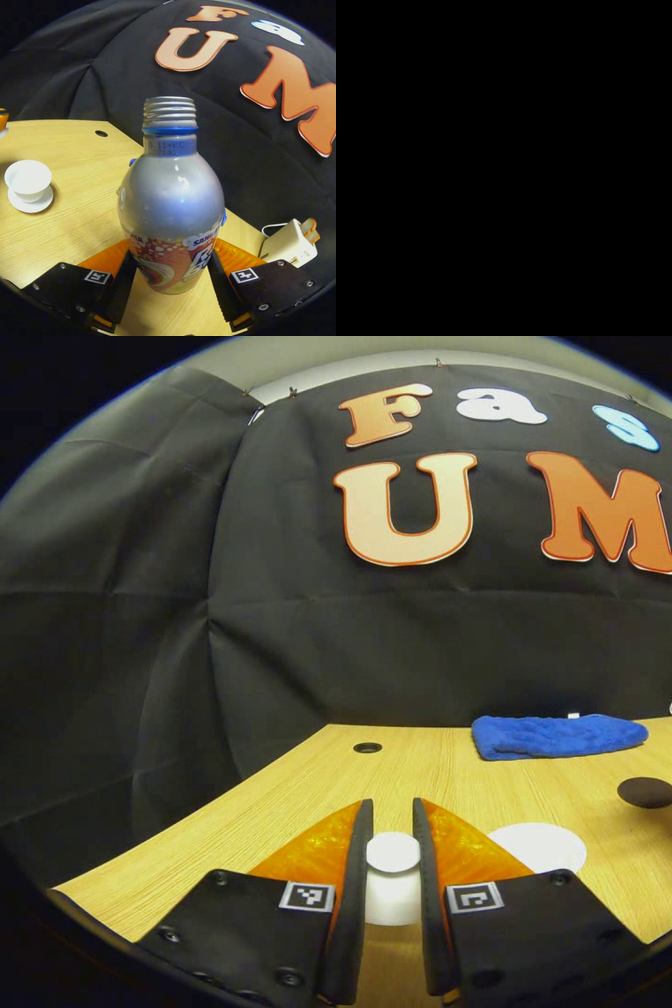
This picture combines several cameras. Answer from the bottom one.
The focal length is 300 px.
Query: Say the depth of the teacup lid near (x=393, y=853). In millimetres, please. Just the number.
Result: 89
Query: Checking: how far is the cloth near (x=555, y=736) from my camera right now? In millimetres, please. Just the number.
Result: 420
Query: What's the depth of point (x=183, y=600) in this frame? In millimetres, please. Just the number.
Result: 613
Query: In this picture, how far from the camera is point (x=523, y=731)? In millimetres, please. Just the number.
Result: 468
